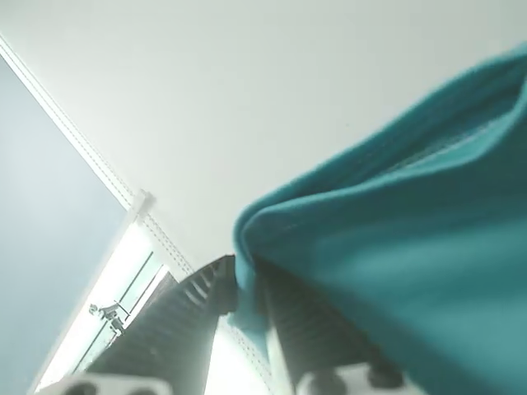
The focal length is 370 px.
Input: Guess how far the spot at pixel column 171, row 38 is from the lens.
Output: approximately 21.0 in
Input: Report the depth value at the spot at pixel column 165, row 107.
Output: approximately 21.6 in
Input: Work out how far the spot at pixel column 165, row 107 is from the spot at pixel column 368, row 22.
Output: approximately 11.8 in
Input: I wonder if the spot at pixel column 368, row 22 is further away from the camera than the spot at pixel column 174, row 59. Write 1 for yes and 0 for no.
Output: 0
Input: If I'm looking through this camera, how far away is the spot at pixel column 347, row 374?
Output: approximately 3.0 in
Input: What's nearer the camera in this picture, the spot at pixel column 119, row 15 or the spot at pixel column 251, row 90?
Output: the spot at pixel column 251, row 90
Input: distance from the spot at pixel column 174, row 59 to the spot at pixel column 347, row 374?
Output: approximately 21.1 in
